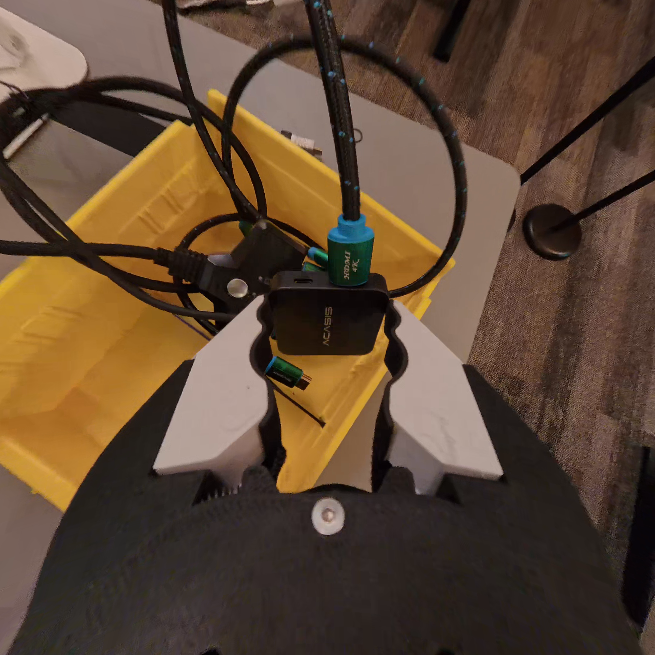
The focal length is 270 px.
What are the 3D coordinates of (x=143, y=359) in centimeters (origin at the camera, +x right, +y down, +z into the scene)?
(-16.8, 2.9, 25.2)

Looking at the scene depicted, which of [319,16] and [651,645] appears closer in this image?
[319,16]

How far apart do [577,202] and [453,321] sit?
1.40m

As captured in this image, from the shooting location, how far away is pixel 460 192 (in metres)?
0.16

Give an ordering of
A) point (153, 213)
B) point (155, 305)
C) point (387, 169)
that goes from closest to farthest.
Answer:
point (155, 305)
point (153, 213)
point (387, 169)

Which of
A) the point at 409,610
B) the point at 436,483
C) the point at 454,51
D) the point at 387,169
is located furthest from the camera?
the point at 454,51

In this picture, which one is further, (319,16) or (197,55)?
(197,55)

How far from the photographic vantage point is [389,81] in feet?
3.90

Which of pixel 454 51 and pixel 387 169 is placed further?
pixel 454 51

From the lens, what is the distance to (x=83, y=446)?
225 millimetres

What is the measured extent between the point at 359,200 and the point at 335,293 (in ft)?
0.14

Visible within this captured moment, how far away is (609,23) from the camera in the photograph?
1.38m

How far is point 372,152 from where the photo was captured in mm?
317

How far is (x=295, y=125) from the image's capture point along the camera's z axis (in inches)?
12.34

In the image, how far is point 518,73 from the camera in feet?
4.16

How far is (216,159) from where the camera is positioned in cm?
19.5

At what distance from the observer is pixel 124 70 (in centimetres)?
30.3

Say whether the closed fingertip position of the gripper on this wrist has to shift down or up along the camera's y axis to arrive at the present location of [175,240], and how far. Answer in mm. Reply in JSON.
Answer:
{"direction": "up", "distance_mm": 61}

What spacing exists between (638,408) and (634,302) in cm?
42.4

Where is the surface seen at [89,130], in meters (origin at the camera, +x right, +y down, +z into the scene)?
(-0.249, -0.206, 0.287)

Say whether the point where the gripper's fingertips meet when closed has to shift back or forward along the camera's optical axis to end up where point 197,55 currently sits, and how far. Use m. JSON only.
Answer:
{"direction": "forward", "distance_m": 0.163}

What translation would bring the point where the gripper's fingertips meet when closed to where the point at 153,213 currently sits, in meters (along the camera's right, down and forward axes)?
(-0.132, -0.072, 0.055)

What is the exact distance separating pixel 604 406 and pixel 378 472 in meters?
1.27

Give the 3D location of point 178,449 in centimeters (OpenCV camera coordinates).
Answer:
(-3.5, 2.8, 6.4)

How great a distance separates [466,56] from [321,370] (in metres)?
1.74

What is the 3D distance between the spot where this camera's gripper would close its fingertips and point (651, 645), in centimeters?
163.7

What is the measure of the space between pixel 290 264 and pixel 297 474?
144mm
